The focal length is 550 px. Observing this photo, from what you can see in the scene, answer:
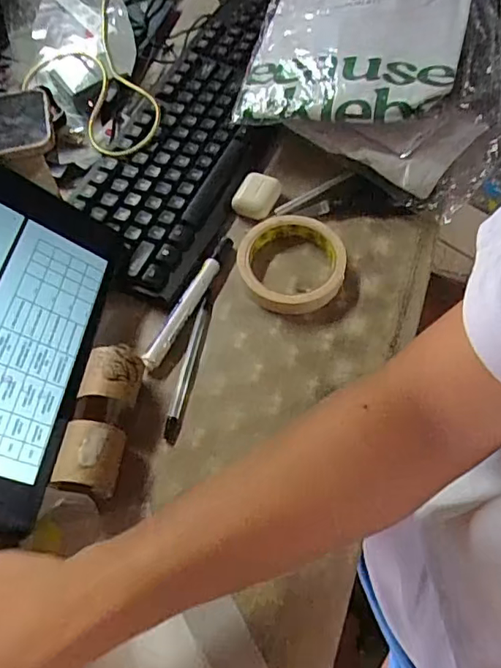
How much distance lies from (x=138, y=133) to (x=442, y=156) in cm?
30.0

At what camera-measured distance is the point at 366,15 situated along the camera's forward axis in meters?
0.538

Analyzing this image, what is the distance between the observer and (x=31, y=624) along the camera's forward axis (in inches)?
10.94

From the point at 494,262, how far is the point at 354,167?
10.90 inches

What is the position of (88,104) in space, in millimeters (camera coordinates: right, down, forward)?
(-170, -240, 570)

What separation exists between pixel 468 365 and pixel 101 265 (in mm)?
299

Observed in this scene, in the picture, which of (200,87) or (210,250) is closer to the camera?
(210,250)

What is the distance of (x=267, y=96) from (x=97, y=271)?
9.45 inches

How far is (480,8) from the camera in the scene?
1.752ft

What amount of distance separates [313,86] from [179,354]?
0.935ft

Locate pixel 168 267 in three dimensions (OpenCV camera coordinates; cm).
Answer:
(-7.2, -5.9, 48.4)

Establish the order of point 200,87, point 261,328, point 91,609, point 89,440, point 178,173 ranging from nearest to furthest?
point 91,609 < point 89,440 < point 261,328 < point 178,173 < point 200,87

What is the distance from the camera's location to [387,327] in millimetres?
465

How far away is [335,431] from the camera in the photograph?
29.9 cm

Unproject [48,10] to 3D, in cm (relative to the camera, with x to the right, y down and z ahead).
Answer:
(-24.3, -39.0, 65.1)

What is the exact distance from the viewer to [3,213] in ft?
1.351

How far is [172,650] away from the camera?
350mm

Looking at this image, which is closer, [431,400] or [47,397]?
[431,400]

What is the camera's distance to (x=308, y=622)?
0.363 meters

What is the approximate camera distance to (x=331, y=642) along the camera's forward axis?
14.19 inches

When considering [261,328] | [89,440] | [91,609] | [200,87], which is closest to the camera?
[91,609]

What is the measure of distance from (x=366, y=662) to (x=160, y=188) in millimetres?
545

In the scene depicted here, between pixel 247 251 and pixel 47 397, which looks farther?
pixel 247 251
